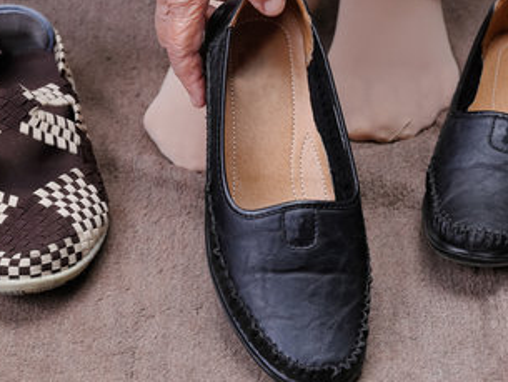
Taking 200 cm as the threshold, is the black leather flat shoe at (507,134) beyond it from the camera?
no
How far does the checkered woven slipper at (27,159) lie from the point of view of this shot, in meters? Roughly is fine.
0.93 m
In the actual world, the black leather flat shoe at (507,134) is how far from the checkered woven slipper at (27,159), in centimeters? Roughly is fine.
31 cm
